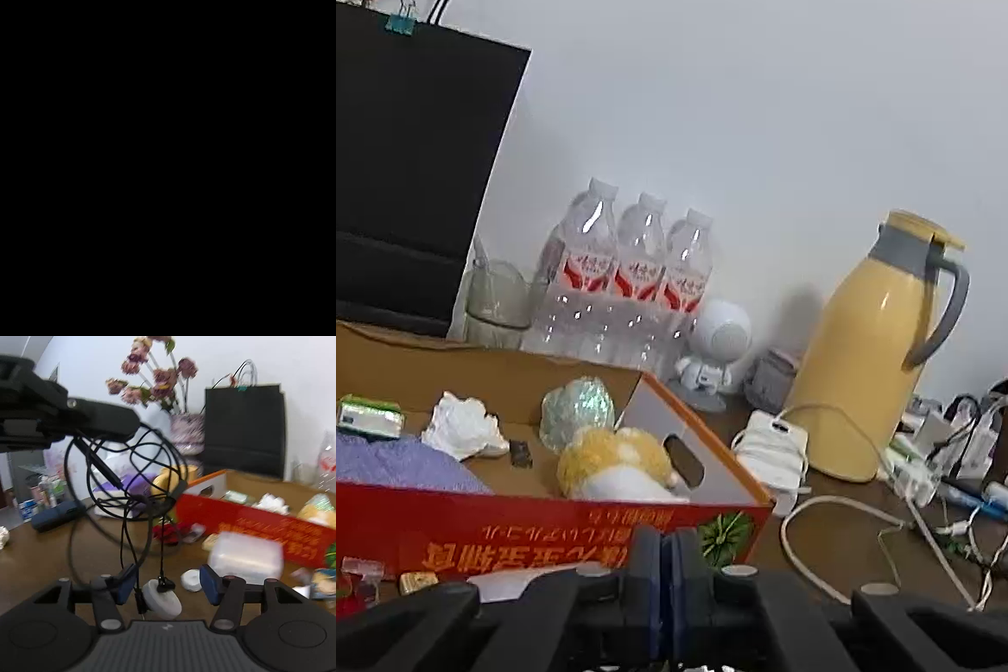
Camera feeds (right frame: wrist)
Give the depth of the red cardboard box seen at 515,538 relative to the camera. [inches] Roughly 13.7 in from the viewpoint.
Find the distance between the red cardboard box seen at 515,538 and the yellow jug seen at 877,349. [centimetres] I'd say 47.8 cm.
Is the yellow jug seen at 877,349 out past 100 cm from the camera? no
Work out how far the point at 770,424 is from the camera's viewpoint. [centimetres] Roughly 69.4 cm from the viewpoint.
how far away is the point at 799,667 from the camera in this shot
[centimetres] The point at 799,667 sits about 6.8 cm away.
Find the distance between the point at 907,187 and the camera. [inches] It's 35.0 in away.
